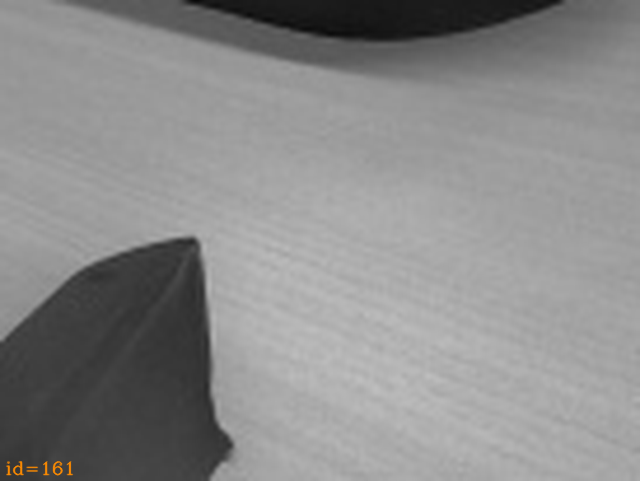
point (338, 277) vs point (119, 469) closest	Point (119, 469)
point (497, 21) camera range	19 cm
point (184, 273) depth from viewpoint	10 cm
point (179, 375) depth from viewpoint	10 cm
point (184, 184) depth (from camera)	21 cm
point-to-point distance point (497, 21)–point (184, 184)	7 cm
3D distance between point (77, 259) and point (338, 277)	6 cm
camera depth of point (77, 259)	21 cm
